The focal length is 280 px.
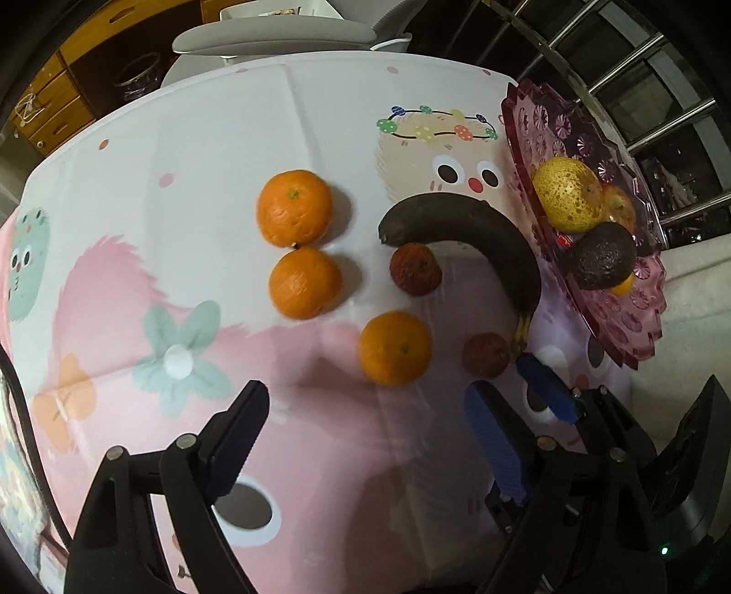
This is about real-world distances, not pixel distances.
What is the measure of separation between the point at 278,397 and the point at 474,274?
0.156 meters

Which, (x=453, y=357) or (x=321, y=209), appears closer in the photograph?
(x=321, y=209)

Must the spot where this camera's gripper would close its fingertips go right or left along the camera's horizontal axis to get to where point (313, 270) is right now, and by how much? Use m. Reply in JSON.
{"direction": "left", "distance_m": 0.024}

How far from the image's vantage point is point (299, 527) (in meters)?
0.144

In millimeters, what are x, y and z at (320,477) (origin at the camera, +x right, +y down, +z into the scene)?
(-27, 105, 153)

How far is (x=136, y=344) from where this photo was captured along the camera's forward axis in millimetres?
136

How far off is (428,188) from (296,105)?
0.419 ft

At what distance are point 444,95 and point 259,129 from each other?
0.605ft

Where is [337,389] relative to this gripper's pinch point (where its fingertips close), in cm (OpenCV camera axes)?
(-1.6, 1.2, 3.1)

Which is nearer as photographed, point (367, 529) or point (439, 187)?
point (367, 529)

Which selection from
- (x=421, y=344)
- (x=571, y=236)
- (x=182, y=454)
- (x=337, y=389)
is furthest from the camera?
(x=571, y=236)

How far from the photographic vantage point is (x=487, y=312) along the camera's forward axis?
7.49 inches

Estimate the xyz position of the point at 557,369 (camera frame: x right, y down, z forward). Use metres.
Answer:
(0.170, 0.053, 0.202)

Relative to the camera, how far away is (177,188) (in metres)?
0.152

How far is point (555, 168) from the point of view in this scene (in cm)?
16.4

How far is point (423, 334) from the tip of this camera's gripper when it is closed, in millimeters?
41

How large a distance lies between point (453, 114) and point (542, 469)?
0.923 feet

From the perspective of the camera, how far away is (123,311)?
5.34 inches

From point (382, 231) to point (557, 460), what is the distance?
0.483 ft

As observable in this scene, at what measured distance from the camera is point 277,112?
17.4cm

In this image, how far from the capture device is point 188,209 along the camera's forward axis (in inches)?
6.02

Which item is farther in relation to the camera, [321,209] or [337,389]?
[337,389]

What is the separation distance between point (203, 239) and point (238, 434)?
0.418ft

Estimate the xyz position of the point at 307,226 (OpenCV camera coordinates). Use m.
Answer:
(-0.030, -0.044, 0.141)

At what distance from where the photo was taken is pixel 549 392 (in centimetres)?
14.5

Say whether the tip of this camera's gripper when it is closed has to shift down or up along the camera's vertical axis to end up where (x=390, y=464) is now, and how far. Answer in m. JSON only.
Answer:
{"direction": "down", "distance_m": 0.065}

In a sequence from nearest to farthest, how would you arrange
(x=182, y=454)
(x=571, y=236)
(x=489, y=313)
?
(x=182, y=454) → (x=489, y=313) → (x=571, y=236)
